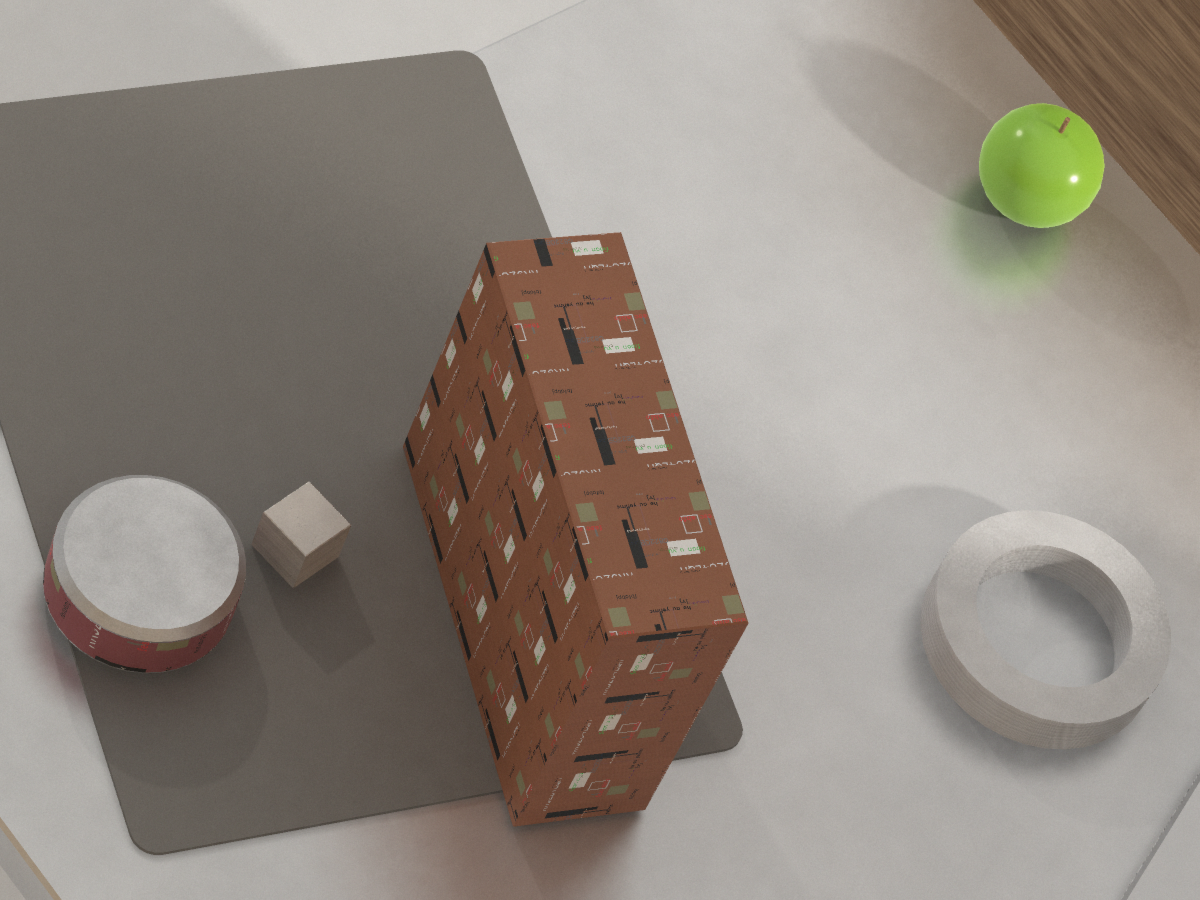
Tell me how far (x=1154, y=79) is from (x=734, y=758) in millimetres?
549

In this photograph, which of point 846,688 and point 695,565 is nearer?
point 695,565

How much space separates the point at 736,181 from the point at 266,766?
42.2 centimetres

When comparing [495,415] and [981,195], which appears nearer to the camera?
[495,415]

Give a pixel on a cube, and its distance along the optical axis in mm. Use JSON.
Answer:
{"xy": [301, 534], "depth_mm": 2028}

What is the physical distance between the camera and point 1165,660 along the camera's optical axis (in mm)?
2120

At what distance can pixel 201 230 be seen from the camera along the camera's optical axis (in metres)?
2.139

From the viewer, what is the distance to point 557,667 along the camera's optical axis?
193.6cm

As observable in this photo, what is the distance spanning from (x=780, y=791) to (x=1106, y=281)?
0.359 meters

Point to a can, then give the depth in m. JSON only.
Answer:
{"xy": [144, 574], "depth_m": 1.987}

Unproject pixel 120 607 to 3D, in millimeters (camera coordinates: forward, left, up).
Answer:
(1975, 206, -68)

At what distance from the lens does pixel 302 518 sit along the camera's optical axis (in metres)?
2.032

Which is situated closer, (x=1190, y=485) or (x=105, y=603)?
(x=105, y=603)

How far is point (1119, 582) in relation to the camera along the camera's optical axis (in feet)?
7.015

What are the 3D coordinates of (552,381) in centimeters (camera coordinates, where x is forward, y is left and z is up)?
(193.9, 2.0, 2.9)

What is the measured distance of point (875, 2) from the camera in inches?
91.68

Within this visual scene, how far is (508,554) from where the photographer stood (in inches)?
77.96

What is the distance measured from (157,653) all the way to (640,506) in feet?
0.747

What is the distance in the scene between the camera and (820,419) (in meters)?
2.175
